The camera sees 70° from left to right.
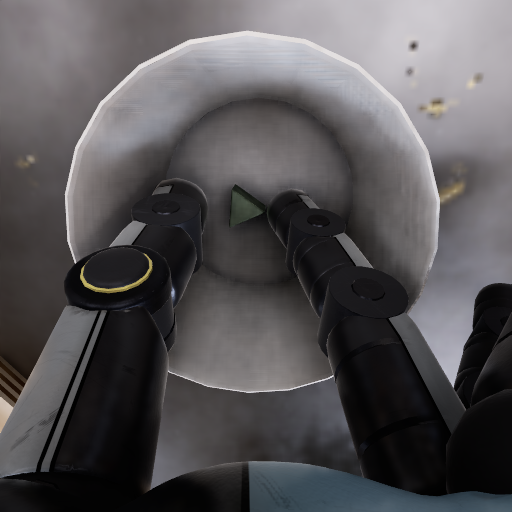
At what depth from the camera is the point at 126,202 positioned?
0.483ft

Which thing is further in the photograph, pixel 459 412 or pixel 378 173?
pixel 378 173

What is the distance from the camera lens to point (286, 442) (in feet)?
0.788

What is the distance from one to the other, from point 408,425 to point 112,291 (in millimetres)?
76

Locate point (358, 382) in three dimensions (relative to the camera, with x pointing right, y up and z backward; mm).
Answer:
(24, -30, -86)

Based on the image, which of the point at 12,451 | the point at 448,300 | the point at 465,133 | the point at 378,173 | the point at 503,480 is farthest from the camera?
the point at 448,300

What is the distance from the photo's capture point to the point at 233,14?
0.155 meters

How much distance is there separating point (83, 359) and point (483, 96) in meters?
0.186

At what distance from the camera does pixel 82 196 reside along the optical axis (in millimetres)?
120

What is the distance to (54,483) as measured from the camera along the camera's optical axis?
0.194 feet

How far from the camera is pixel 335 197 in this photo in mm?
178

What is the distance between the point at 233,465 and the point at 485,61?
0.187 metres

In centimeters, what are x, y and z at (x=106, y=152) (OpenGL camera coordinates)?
(-5.0, 3.5, -12.2)

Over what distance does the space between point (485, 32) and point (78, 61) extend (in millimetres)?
177

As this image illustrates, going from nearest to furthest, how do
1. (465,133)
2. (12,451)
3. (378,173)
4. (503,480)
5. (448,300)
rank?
1. (503,480)
2. (12,451)
3. (378,173)
4. (465,133)
5. (448,300)

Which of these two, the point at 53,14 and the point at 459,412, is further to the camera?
the point at 53,14

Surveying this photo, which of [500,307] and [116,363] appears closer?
[116,363]

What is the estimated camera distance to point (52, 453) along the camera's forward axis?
0.202 ft

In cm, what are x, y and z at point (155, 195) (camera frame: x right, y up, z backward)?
(-4.0, 2.4, -14.6)

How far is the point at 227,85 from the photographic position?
0.138 meters

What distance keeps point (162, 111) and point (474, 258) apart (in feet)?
0.545

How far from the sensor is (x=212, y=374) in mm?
141

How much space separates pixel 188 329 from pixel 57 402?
0.286 feet
